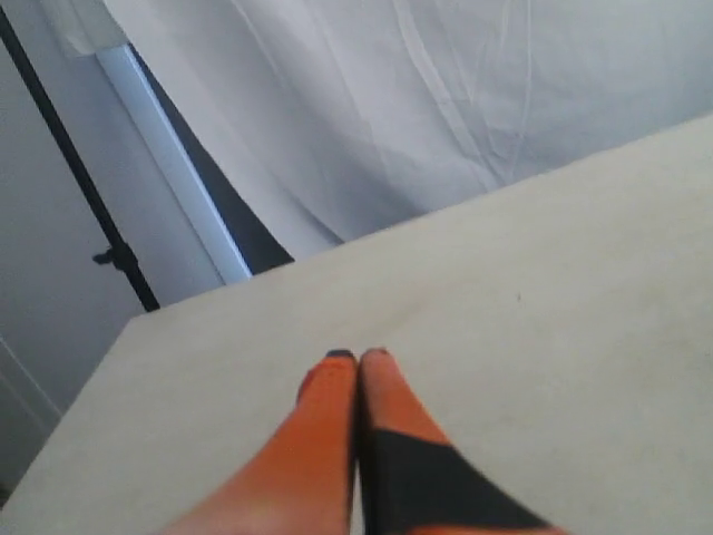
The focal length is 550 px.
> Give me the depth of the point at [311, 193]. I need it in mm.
883 mm
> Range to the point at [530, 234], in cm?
56.2 cm
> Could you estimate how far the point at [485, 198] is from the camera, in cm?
68.0 cm
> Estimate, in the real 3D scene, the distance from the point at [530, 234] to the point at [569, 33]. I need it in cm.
33.4 cm
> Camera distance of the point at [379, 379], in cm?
10.0 cm
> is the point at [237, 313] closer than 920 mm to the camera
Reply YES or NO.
YES
